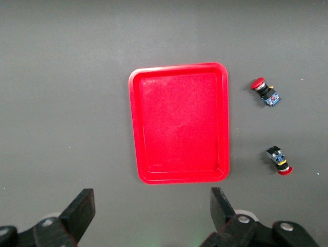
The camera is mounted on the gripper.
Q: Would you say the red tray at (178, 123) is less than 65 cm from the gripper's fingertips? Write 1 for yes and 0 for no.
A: 1
